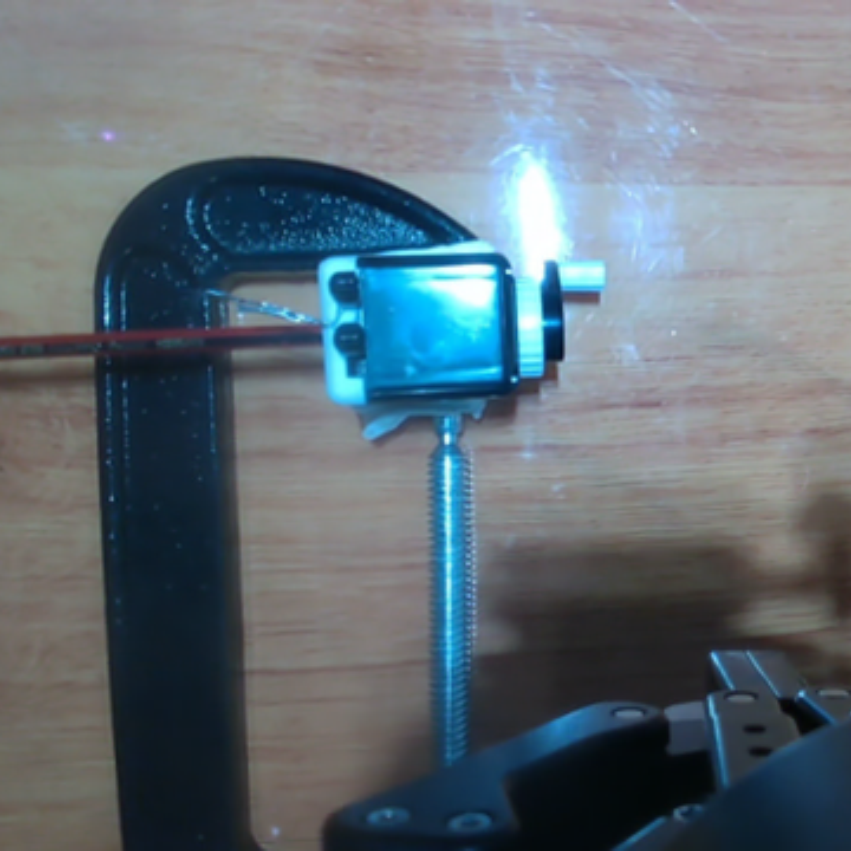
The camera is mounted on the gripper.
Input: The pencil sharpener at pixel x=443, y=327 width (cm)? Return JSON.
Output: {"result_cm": 4.7}
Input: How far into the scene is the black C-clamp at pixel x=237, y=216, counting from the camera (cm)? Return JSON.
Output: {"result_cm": 38.6}
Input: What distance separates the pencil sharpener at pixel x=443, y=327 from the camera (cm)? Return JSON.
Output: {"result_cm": 32.5}
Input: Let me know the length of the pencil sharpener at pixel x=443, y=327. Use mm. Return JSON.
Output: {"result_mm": 78}
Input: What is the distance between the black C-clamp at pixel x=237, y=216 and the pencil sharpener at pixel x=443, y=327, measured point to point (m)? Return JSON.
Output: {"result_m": 0.111}
